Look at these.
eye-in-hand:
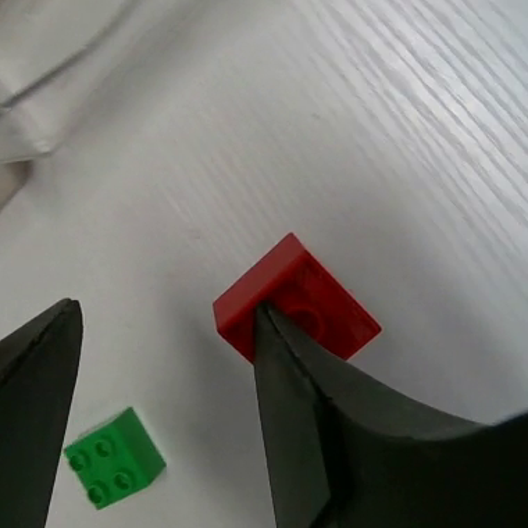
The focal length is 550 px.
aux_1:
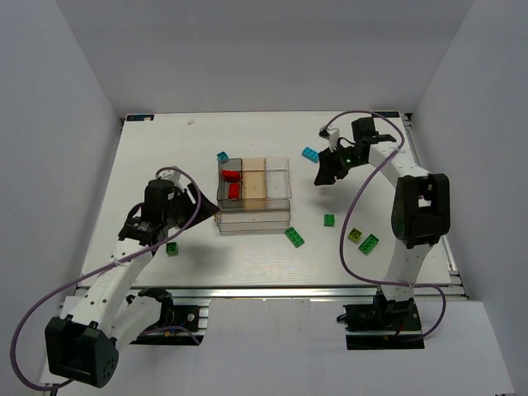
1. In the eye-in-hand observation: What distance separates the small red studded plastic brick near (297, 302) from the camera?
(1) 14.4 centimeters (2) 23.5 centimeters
1
